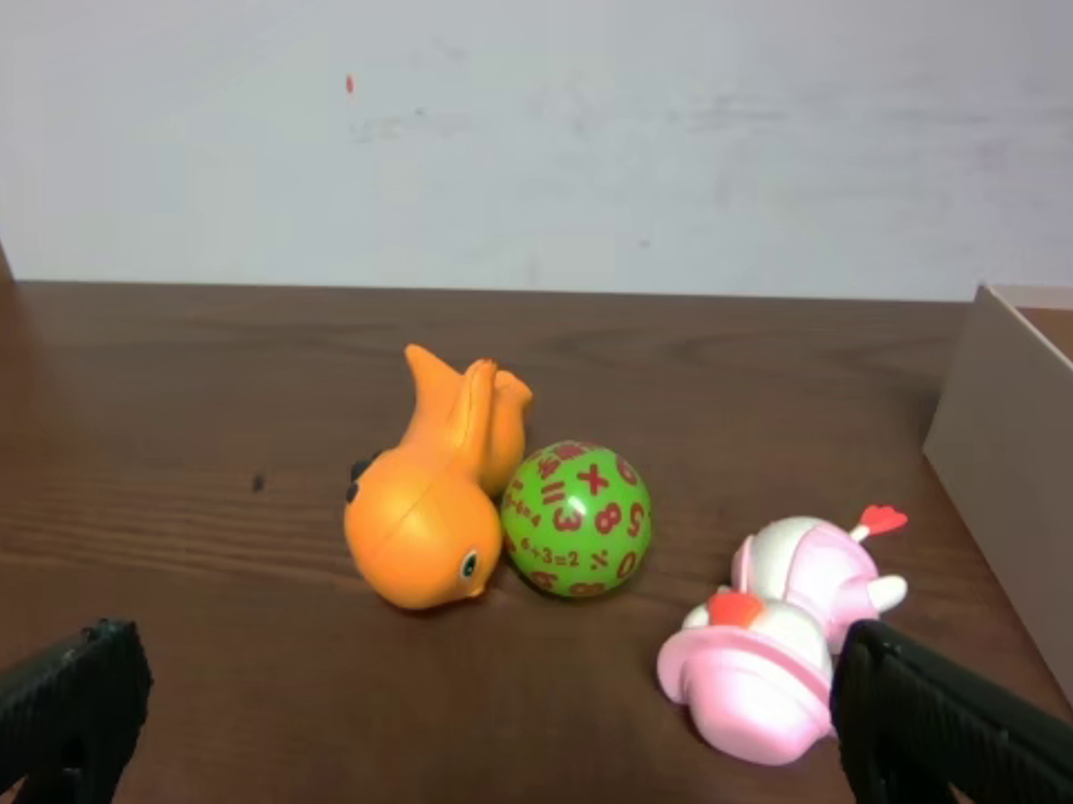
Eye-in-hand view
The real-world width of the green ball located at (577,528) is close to 6 centimeters.
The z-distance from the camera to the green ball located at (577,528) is 29 centimeters.
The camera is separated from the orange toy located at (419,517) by 29 centimeters.
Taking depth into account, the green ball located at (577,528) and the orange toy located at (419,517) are 6 centimeters apart.
